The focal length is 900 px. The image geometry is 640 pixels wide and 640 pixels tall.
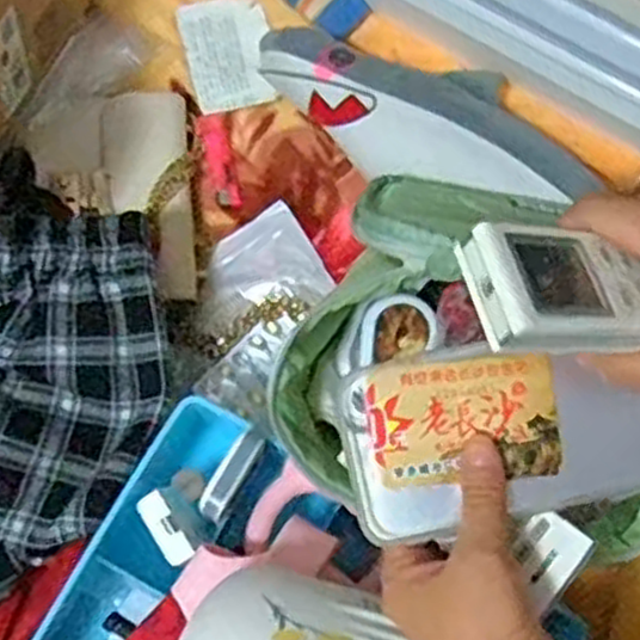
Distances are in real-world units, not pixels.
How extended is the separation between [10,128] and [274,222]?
0.670ft

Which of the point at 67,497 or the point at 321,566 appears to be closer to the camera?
the point at 321,566

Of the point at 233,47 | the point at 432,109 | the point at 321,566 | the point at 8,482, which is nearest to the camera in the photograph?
the point at 321,566

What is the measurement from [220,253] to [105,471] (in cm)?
21.1

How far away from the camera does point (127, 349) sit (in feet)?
2.09

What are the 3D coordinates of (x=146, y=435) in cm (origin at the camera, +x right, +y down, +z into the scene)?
(-11.3, 7.6, 60.7)

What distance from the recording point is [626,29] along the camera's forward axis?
2.316 ft

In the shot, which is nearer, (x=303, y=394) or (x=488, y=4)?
(x=303, y=394)

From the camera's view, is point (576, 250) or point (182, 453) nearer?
point (576, 250)

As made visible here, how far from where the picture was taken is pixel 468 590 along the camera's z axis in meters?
0.35

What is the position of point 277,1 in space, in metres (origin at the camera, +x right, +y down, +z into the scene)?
(-0.036, -0.279, 0.790)

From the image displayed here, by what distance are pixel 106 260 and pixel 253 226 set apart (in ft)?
0.44

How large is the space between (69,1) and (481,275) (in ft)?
1.94

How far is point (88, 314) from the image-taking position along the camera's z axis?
63.5 cm

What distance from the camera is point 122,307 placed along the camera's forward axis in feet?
2.09

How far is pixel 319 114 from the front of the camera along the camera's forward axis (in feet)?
2.33

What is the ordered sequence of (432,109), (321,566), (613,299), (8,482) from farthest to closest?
(432,109) → (8,482) → (321,566) → (613,299)

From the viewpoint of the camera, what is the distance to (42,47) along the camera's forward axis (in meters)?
0.73

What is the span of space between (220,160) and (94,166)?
98mm

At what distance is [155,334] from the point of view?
0.63m

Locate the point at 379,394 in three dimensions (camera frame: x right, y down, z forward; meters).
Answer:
(0.026, 0.033, 0.396)

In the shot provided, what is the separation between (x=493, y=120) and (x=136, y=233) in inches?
11.06

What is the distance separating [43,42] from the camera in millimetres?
730
